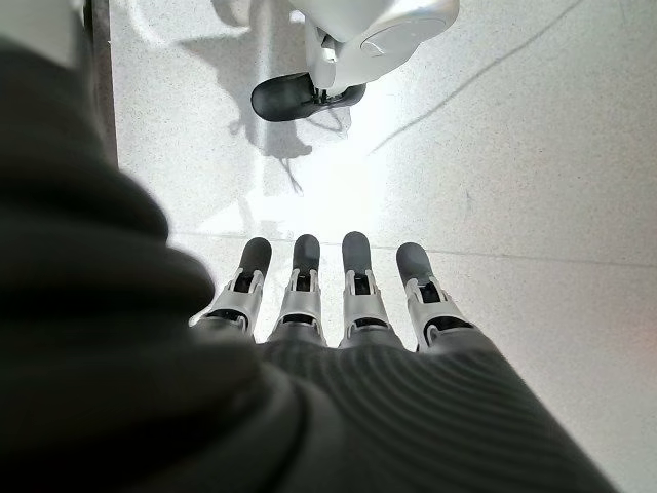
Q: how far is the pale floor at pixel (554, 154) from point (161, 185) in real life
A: 62.2 centimetres
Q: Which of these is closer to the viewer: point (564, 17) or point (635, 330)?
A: point (564, 17)
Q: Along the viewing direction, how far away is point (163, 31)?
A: 45.3 centimetres
